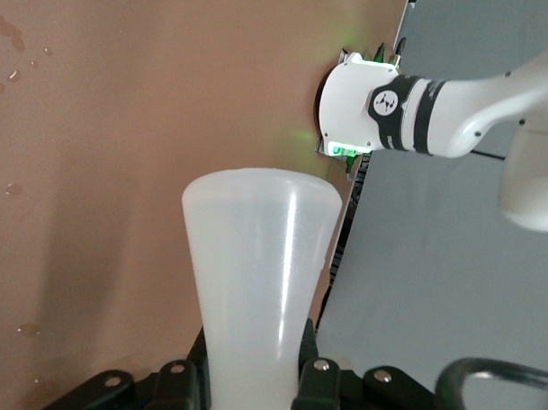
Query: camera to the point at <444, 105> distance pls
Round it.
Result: 48 cm
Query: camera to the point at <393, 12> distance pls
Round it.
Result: 71 cm
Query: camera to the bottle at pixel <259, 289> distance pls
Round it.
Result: 12 cm
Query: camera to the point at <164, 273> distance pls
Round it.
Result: 44 cm
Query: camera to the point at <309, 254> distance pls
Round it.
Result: 12 cm
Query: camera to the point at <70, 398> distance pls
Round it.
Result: 10 cm
